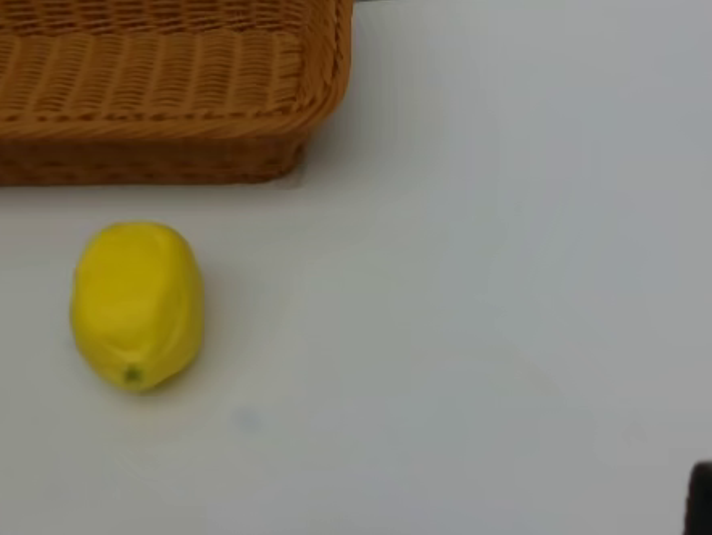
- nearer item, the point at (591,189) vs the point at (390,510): the point at (390,510)
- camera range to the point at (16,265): 19.7 inches
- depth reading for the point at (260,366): 17.9 inches
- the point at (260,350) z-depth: 18.1 inches
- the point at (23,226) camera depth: 20.4 inches
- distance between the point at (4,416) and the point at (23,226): 4.8 inches
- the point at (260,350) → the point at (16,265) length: 5.7 inches
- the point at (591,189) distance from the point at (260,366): 8.0 inches
